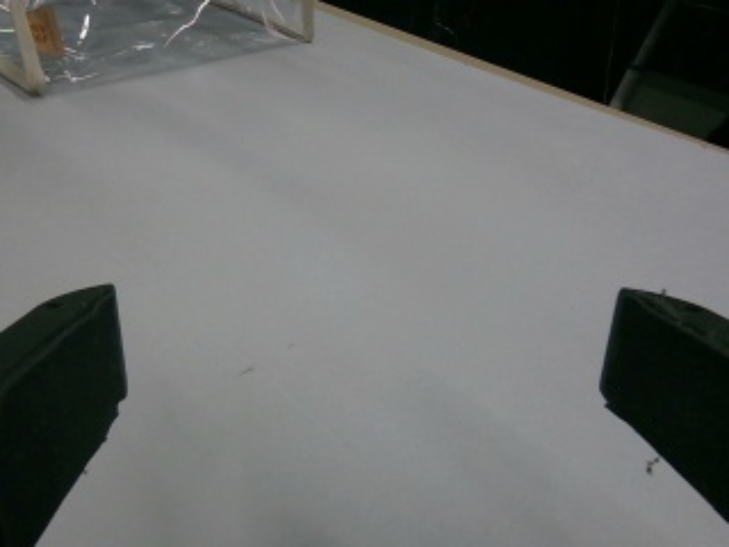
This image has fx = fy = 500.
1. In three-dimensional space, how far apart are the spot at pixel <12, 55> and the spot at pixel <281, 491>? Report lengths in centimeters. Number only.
35.5
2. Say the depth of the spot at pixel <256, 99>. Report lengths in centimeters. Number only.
33.5
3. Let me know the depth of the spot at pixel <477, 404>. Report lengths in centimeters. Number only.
17.6
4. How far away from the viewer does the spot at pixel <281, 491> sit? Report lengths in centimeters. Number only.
14.0
